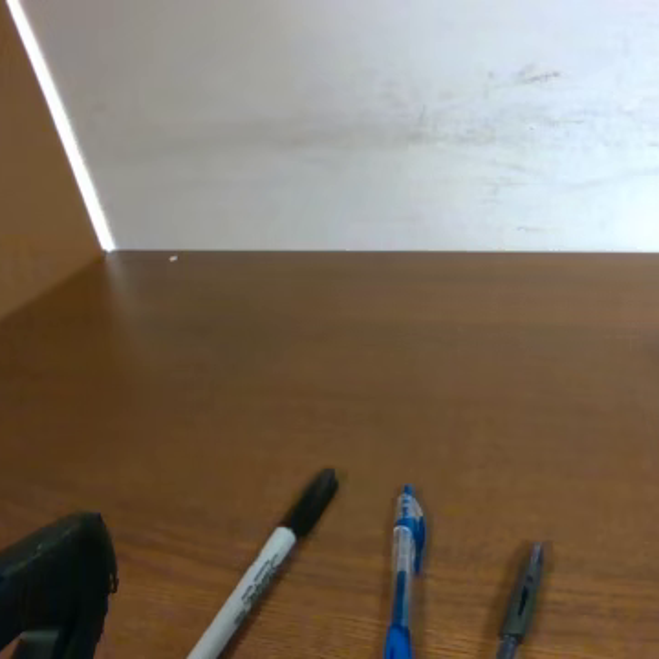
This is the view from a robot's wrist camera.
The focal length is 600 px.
Counting objects from the left edge of the photo, would the black-capped white marker located at (308, 509) be counted before the grey pen located at (524, 597)?
(a) no
(b) yes
(b)

Packing a shelf left to right in the order shown in the photo, does the grey pen located at (524, 597) go in after or before the blue pen located at (410, 515)?
(a) after
(b) before
(a)

An arrow drawn on the photo from the blue pen located at (410, 515) to the black-capped white marker located at (308, 509) points which way horizontally, left or right?
(a) right
(b) left
(b)

